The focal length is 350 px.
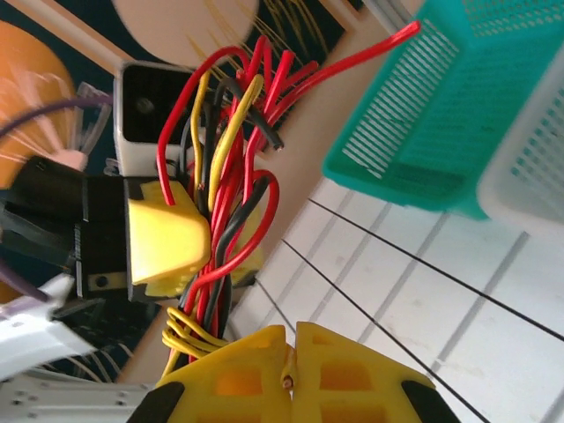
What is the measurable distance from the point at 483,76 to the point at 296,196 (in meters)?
0.410

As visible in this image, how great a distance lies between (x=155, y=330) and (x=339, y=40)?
732 mm

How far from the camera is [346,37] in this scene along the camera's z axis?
0.728 metres

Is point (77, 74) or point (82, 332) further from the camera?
point (77, 74)

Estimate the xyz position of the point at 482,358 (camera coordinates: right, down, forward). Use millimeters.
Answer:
(199, 142, 341)

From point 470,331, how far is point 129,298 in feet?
1.133

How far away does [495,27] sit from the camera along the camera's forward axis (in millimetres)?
514

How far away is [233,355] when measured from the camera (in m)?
0.073

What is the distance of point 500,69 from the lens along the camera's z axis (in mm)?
497

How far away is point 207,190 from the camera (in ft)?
0.435

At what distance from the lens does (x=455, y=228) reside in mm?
432

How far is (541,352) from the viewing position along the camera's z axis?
309mm

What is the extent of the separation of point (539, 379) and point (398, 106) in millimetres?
410

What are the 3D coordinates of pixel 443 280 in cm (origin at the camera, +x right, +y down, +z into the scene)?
(19.2, 7.8, 41.1)

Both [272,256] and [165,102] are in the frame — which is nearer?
[165,102]

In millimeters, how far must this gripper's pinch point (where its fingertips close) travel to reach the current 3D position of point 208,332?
62

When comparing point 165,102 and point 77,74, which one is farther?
point 77,74

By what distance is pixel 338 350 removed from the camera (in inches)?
2.91

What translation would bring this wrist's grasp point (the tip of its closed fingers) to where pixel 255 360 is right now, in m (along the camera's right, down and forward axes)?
(-0.008, -0.005, -0.022)

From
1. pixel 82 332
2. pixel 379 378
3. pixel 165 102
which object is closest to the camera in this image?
pixel 379 378

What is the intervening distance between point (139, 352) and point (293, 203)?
46.8 cm

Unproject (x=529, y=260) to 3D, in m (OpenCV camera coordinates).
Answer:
(0.252, 0.046, 0.351)

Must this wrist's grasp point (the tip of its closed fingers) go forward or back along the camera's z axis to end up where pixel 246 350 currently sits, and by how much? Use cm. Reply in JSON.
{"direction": "back", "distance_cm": 1.8}

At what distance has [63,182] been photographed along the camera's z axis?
0.769 feet

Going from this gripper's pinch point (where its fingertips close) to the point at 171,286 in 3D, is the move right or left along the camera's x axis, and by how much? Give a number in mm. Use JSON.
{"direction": "left", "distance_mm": 51}

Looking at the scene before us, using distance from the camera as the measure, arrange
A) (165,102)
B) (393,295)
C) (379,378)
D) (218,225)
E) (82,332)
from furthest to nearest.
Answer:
(393,295) > (82,332) > (165,102) > (218,225) > (379,378)

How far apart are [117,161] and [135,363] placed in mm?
440
